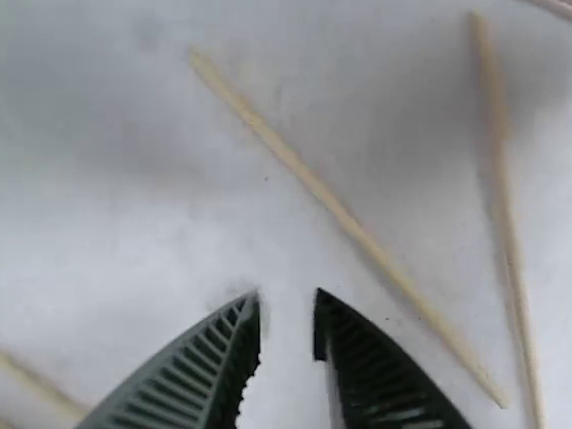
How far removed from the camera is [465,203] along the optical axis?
191 mm

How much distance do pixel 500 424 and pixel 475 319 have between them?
5.5cm

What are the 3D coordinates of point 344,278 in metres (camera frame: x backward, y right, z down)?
(-0.192, 0.024, 0.027)

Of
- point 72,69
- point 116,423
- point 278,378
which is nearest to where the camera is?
point 116,423

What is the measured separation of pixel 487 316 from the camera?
0.20 metres

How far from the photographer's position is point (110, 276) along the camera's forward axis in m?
0.18

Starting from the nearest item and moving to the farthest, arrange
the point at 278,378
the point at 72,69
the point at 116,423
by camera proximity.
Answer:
the point at 116,423, the point at 72,69, the point at 278,378

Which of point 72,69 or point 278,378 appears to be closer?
point 72,69

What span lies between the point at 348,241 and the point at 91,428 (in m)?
0.13

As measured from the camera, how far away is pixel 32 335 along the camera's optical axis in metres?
0.18

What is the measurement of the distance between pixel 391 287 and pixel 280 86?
93 mm

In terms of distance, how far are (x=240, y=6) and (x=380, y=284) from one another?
4.76 inches

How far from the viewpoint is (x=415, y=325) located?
0.20 meters

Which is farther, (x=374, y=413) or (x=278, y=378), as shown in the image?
(x=278, y=378)

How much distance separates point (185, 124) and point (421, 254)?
0.11m

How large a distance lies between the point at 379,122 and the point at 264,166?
48mm

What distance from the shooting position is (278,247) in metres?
0.19

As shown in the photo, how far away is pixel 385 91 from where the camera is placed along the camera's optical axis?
0.589 feet

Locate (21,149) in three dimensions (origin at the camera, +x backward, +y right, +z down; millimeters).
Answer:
(-171, -97, -24)

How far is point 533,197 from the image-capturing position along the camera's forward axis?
7.62 inches

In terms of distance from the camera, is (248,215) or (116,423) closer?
(116,423)

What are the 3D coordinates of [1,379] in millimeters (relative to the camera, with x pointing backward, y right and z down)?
(-186, -114, 66)

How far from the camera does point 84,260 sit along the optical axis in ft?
0.59
